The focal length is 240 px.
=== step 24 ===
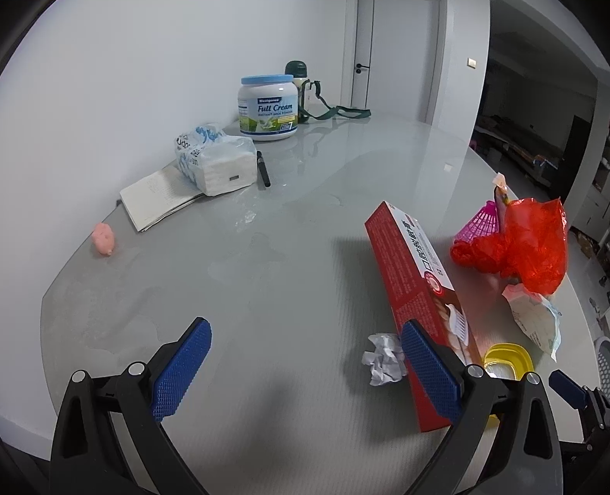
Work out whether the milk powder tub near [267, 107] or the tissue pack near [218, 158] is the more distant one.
The milk powder tub

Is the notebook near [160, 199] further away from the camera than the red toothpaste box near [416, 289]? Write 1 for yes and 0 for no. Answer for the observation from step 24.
1

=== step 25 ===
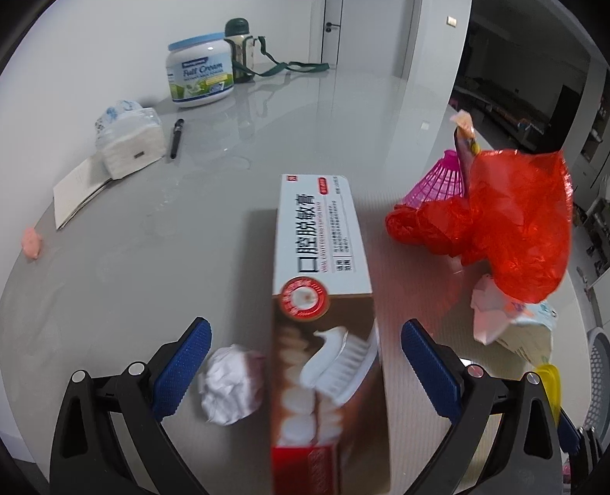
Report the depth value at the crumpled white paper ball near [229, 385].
Roughly 0.101 m

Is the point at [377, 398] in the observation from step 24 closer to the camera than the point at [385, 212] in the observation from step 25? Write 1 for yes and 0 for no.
1

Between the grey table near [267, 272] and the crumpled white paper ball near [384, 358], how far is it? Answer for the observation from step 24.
Roughly 0.137 m

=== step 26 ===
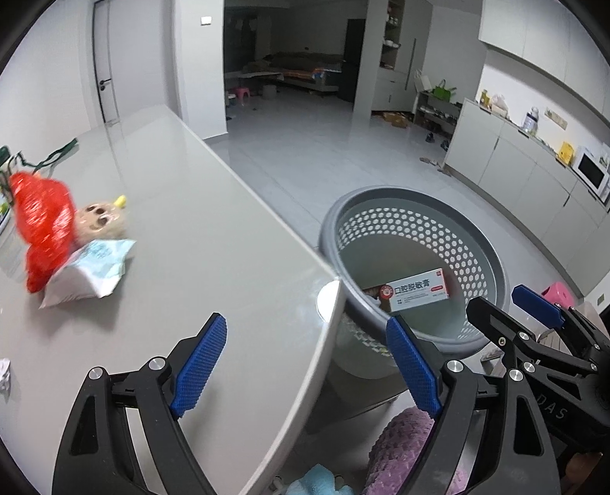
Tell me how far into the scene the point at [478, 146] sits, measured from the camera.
Roughly 1.629 m

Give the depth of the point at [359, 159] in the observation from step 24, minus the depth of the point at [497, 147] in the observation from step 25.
-1.863 m

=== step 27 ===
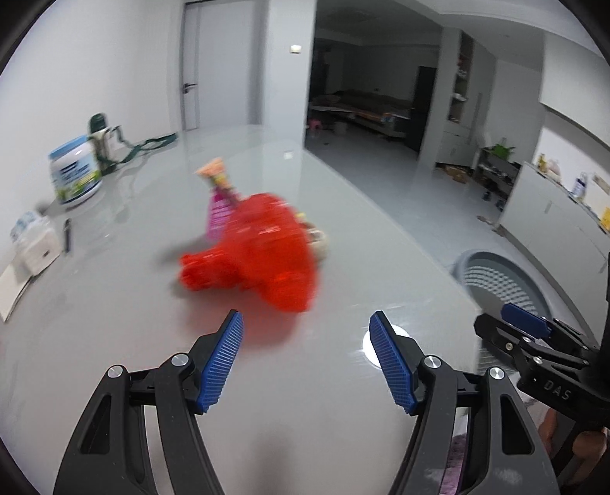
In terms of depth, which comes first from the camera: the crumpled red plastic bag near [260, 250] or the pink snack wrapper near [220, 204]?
The crumpled red plastic bag

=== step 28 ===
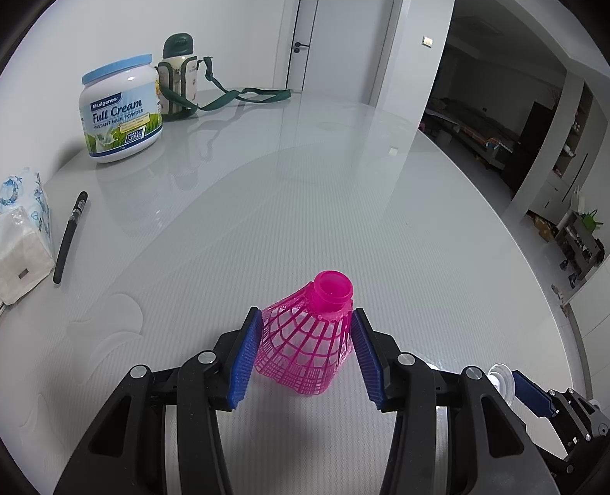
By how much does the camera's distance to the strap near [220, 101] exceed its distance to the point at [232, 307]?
Roughly 0.261 m

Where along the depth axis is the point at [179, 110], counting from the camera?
Roughly 0.387 m

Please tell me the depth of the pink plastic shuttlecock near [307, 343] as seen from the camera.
Roughly 0.105 m

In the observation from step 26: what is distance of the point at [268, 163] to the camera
Roughly 1.830 m

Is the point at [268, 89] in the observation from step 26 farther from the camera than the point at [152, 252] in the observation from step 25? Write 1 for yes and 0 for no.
1

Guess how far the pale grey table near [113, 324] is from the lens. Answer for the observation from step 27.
Roughly 0.189 m

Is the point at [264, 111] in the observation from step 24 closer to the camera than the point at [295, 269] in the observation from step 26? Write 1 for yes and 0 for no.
0

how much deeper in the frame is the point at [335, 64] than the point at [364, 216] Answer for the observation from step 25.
Roughly 1.608 m

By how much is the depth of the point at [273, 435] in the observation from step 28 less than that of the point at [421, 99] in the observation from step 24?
1.725 m

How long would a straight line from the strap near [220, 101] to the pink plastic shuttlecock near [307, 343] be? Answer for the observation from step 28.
Roughly 0.502 m

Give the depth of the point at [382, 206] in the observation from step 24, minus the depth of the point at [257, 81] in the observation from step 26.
-3.827 m

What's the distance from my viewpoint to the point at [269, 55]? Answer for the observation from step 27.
Roughly 1.612 m

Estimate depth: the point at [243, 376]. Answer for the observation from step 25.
Roughly 0.107 m

